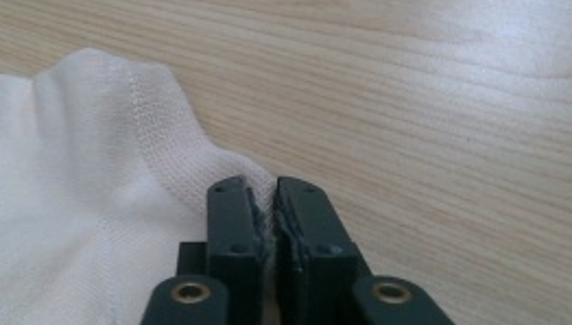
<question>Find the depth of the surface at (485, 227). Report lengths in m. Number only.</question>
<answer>0.119</answer>
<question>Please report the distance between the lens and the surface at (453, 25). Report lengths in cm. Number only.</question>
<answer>16.1</answer>
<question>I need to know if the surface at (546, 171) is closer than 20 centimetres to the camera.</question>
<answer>Yes</answer>
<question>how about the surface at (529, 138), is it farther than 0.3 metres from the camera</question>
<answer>No</answer>
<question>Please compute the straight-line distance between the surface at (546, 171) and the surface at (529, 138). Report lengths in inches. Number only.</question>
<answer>0.4</answer>
